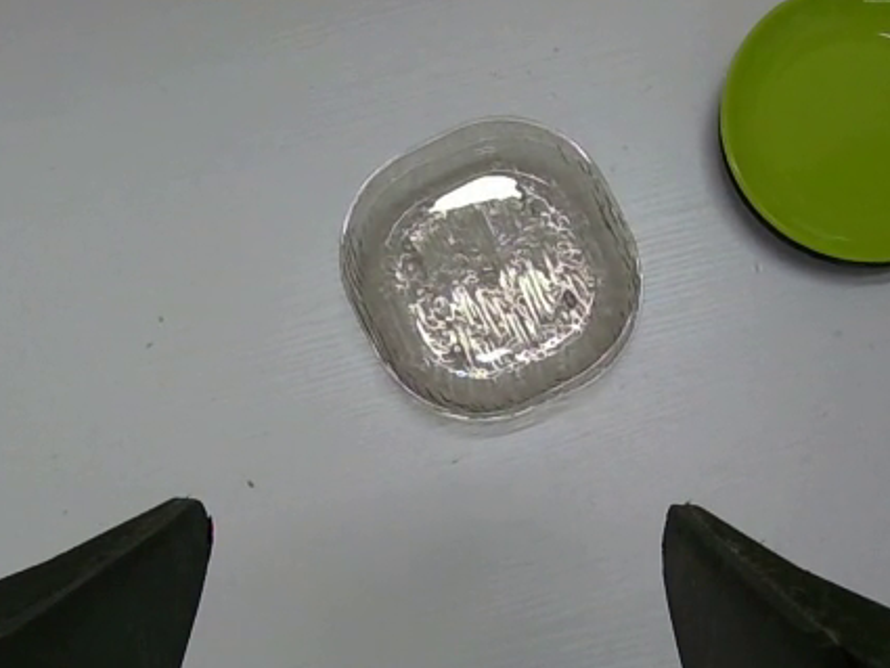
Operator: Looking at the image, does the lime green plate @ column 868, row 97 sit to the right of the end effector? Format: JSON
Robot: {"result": true}
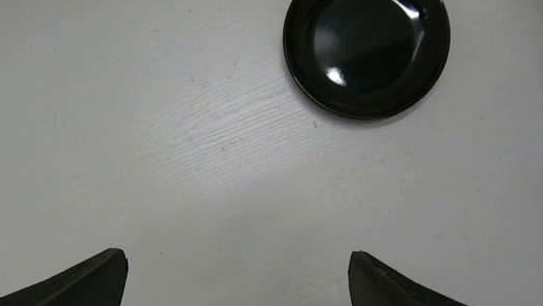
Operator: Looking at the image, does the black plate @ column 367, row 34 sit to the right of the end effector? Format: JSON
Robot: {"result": true}
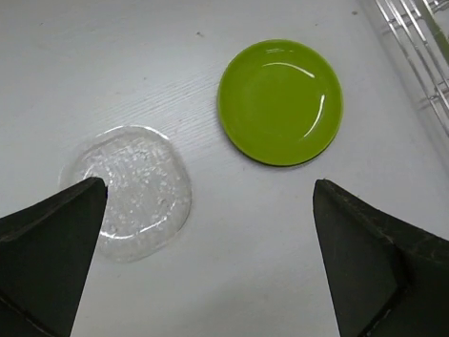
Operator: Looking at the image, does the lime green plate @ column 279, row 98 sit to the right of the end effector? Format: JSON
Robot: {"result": true}
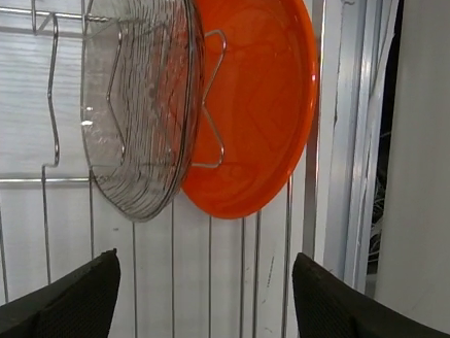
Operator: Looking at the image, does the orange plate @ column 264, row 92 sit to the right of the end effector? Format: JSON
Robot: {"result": true}
